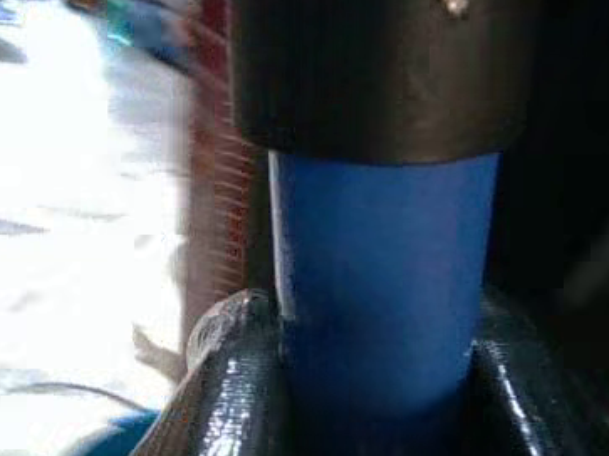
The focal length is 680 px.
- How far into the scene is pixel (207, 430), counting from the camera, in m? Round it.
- 0.06 m.
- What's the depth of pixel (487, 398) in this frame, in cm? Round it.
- 7 cm.
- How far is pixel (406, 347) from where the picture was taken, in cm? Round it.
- 6 cm.
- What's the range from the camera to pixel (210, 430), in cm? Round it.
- 6 cm.
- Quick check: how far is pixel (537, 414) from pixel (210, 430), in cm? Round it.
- 3 cm.
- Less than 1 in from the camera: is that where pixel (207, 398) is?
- No.
